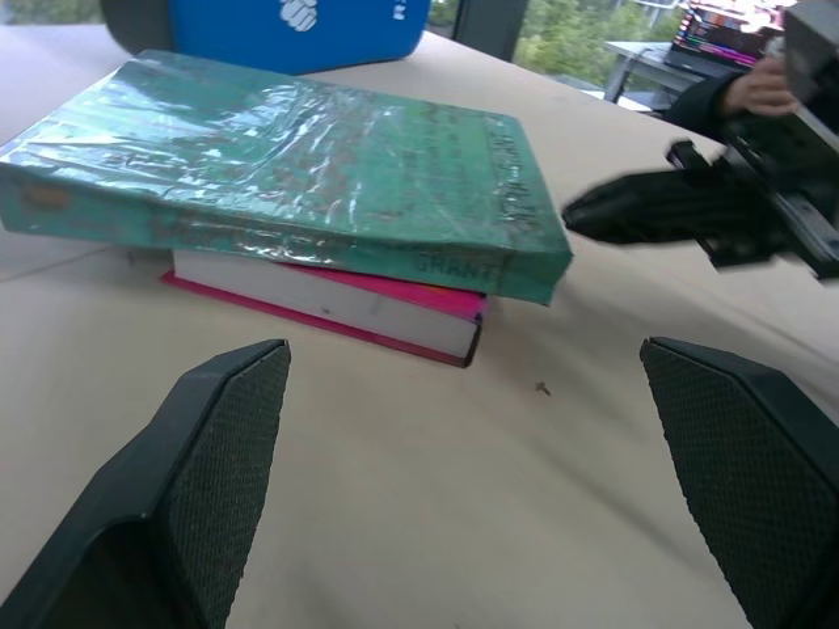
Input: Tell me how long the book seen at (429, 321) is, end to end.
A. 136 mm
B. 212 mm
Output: A. 136 mm
